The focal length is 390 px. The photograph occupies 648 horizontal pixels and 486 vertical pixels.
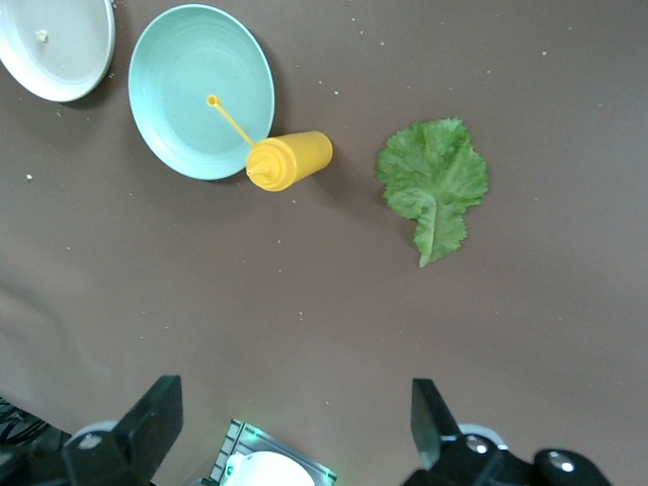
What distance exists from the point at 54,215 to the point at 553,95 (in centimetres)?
71.5

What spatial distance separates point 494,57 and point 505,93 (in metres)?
0.04

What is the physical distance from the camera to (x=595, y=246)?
42.8 cm

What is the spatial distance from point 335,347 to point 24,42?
599 mm

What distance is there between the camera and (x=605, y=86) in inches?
15.00

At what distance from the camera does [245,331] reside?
59.3 cm

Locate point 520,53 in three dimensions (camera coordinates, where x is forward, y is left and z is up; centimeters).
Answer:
(39.1, -19.6, 19.3)

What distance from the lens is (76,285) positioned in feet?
2.16

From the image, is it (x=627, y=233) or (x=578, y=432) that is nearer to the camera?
(x=627, y=233)

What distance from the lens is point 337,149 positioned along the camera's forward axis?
0.47 metres

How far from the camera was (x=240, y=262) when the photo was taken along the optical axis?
0.56 meters

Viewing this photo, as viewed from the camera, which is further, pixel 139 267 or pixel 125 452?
pixel 139 267

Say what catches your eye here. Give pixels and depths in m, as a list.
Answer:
- green lettuce leaf (432,181): 0.446 m
- yellow squeeze bottle (293,160): 0.349 m
- mint-green plate (171,132): 0.516 m
- beige plate (70,61): 0.523 m

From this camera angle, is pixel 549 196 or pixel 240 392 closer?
pixel 549 196

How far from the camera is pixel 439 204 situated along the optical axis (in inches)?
17.72

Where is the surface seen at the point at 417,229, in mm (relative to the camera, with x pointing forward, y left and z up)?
(450, -104, 18)

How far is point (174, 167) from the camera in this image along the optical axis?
0.51 m

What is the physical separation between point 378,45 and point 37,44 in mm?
463
